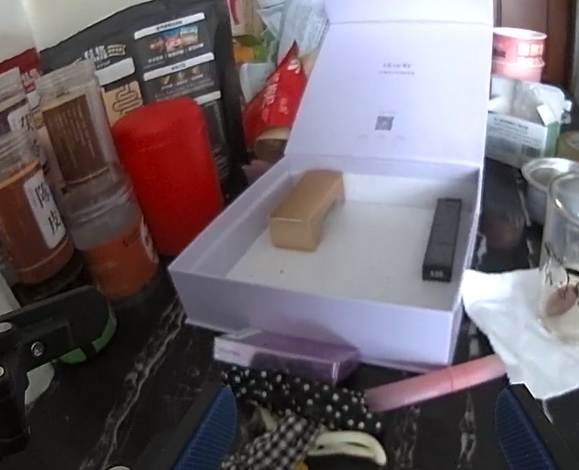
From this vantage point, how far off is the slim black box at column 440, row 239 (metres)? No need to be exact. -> 0.37 metres
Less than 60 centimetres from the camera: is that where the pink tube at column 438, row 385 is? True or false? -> True
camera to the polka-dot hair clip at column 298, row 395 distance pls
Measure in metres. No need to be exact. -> 0.23 metres
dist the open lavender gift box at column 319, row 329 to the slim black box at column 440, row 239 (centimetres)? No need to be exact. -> 15 centimetres
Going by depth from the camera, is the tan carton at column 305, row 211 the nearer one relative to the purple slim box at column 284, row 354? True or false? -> False
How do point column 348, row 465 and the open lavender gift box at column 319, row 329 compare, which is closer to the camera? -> Point column 348, row 465
